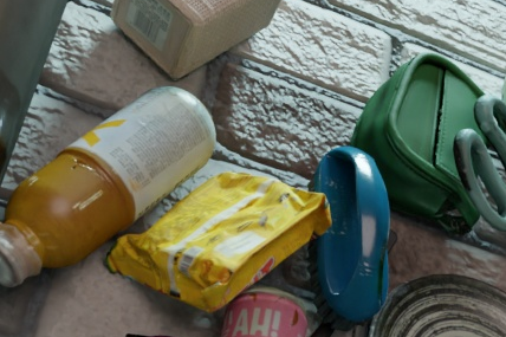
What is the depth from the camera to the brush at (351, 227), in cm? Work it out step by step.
Opposite edges: (350, 146), (354, 325)
Real size parallel to the image plane ~ 13.0 cm
Size in pixels = sqrt((354 - 350)**2 + (325 - 146)**2) = 179 px
Focal length ~ 1080 px
Depth = focal length * real size / size in pixels = 1080 * 13.0 / 179 = 78.4 cm
